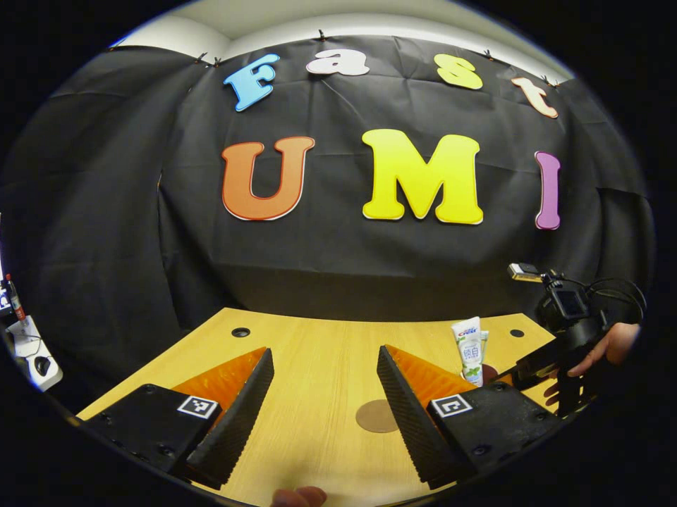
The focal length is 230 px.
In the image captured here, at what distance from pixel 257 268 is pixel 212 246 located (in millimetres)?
169

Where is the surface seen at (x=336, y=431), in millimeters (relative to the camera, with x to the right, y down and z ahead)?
(0, 295, 231)

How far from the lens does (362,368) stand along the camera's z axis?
39.6 cm

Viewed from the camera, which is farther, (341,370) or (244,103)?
(244,103)

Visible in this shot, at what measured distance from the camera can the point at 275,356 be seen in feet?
1.38

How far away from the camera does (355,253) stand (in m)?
0.58

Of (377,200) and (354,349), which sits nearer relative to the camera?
(354,349)

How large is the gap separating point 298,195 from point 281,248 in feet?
0.55

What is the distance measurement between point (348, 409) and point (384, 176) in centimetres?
58.4

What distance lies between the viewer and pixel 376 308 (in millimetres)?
606

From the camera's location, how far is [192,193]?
22.51 inches

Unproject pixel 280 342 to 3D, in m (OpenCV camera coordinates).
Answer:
(-0.136, 0.237, 0.479)

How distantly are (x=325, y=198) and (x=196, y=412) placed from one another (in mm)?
568

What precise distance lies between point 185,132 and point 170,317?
2.480ft

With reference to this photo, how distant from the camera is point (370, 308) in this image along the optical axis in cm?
60.7

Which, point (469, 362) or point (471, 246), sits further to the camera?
point (471, 246)

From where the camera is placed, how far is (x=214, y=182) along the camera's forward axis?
582 millimetres

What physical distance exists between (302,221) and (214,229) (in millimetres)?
273

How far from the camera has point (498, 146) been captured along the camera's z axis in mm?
495

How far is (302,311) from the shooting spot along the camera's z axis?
0.62 metres

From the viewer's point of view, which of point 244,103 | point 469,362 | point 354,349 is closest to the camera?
point 469,362

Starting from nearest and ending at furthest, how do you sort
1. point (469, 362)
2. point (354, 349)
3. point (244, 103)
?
point (469, 362), point (354, 349), point (244, 103)

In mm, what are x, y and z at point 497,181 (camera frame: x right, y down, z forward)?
(472, -247, 515)
